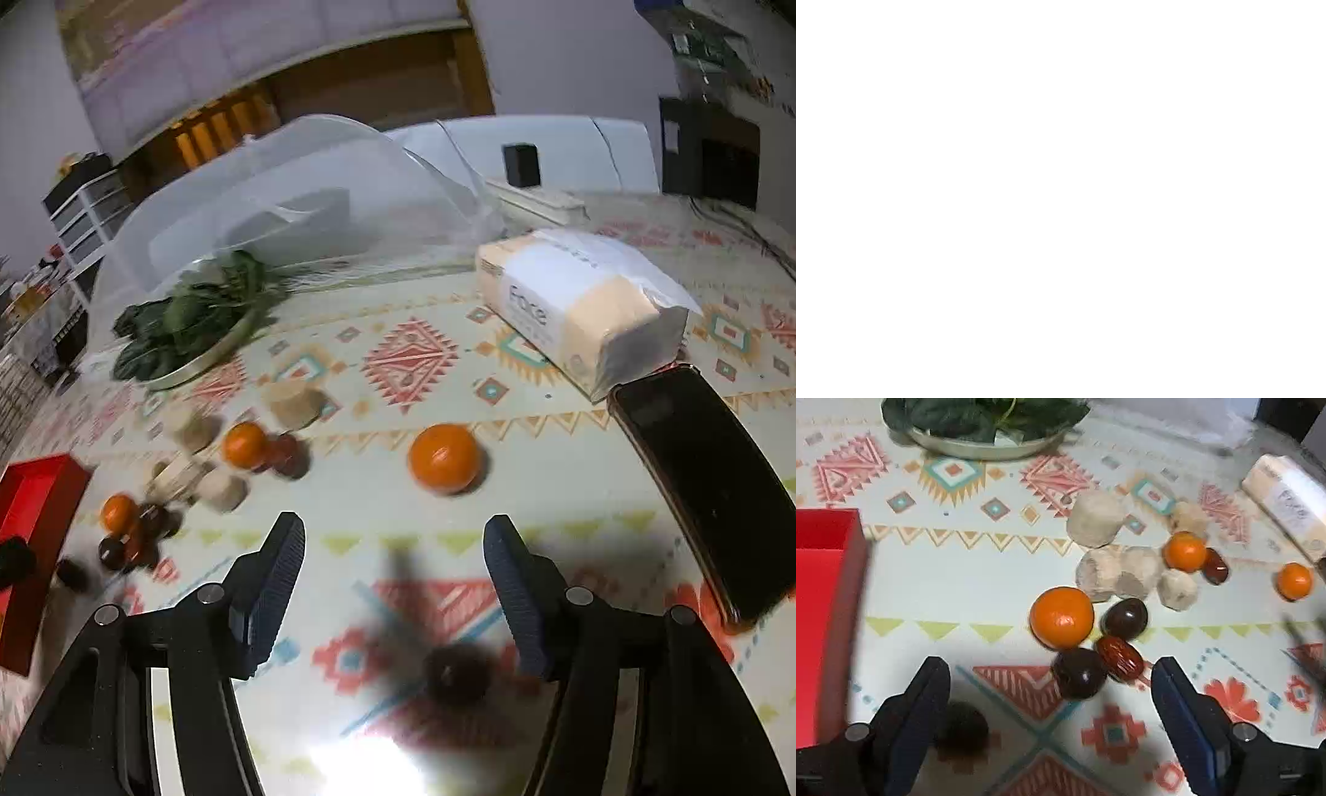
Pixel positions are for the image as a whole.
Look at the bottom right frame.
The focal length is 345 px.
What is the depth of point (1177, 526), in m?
0.28
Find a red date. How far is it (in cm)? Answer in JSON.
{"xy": [1120, 657], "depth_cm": 18.0}
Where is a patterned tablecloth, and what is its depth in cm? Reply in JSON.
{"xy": [965, 548], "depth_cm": 22.1}
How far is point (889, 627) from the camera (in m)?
0.17
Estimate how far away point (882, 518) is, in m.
0.22
